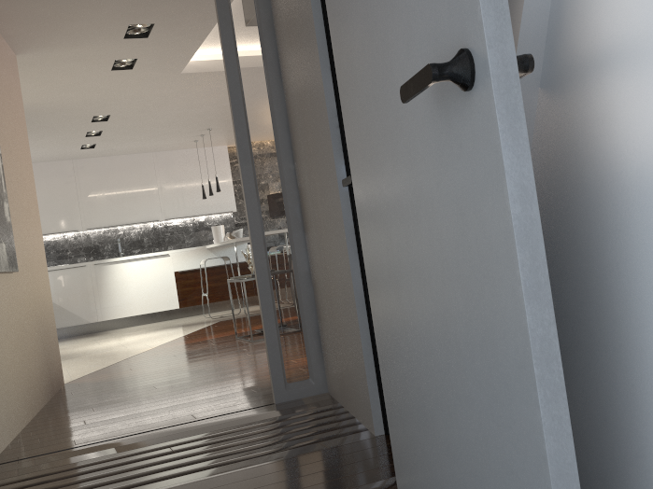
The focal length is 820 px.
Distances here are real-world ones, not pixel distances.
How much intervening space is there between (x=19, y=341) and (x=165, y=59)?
3085mm

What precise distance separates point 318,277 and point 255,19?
4.49 ft

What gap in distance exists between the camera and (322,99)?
318 centimetres

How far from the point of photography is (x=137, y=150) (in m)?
12.0

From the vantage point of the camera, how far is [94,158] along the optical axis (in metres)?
12.1

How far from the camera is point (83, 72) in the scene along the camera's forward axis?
706 cm

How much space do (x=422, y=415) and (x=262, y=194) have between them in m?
2.62

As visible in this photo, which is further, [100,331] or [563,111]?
[100,331]

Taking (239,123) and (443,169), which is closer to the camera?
(443,169)

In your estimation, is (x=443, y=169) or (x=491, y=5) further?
(x=443, y=169)

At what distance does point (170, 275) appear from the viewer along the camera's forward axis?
12.0 m

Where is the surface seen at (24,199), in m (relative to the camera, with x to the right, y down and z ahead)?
(-2.06, -0.31, 5.71)

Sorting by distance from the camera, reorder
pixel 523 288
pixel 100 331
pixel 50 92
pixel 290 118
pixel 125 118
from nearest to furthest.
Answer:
1. pixel 523 288
2. pixel 290 118
3. pixel 50 92
4. pixel 125 118
5. pixel 100 331

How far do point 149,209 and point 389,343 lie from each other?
1084 centimetres

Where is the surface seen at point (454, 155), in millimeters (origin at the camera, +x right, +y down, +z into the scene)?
(197, -138, 1257)

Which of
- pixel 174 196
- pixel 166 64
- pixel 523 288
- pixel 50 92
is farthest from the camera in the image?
pixel 174 196

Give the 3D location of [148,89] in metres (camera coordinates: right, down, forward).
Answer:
(-1.72, -1.51, 8.05)

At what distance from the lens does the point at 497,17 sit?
1.08 metres

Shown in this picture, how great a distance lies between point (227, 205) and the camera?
1272 centimetres

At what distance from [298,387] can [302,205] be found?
920 mm

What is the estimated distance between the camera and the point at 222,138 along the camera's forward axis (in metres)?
12.0

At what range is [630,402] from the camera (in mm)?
1192

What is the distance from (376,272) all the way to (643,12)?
0.99m
